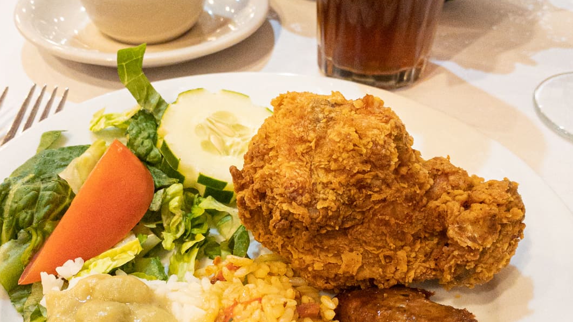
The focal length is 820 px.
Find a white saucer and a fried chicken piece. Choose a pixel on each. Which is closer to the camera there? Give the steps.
White saucer: pixel (92, 46), depth ≈ 47.8 cm
Fried chicken piece: pixel (368, 200), depth ≈ 33.2 cm
Depths: 33.2 < 47.8
Closer: fried chicken piece
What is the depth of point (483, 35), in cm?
50.2
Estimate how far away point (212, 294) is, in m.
0.339
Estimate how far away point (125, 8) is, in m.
0.454
